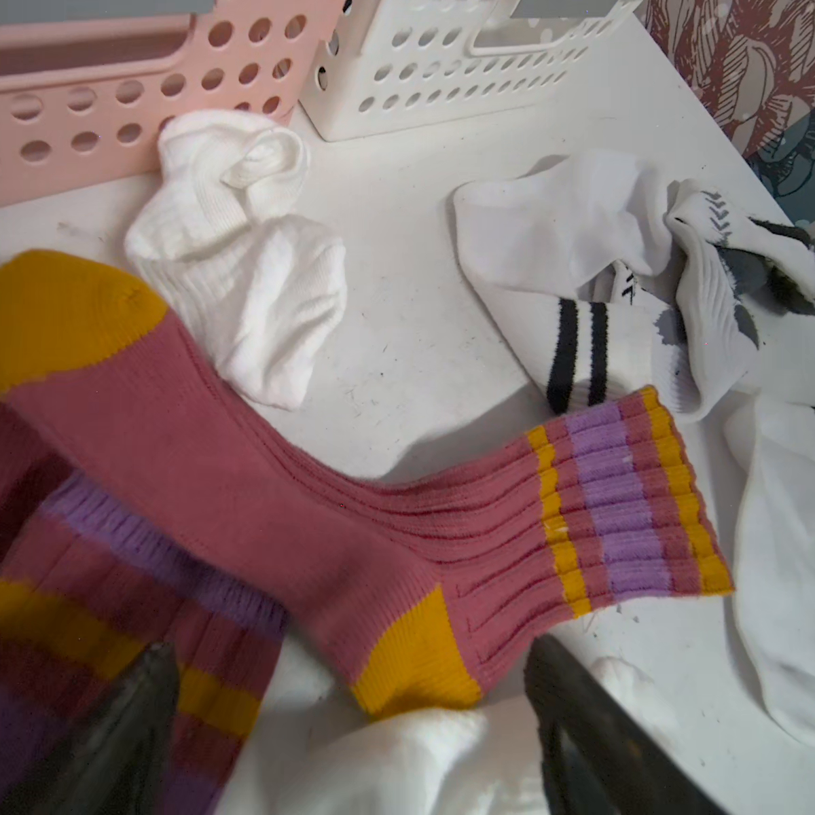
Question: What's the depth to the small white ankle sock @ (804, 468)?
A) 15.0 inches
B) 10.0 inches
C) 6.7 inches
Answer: B) 10.0 inches

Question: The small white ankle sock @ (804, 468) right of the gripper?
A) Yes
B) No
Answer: A) Yes

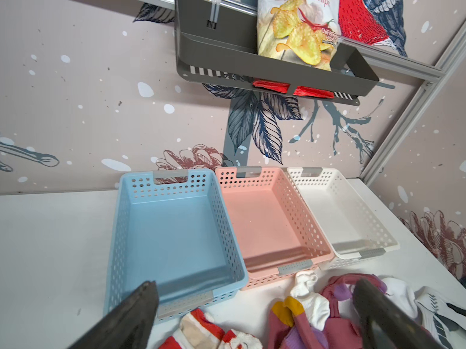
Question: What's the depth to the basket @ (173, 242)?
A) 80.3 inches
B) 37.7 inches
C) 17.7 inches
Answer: C) 17.7 inches

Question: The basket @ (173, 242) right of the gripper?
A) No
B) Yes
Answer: A) No

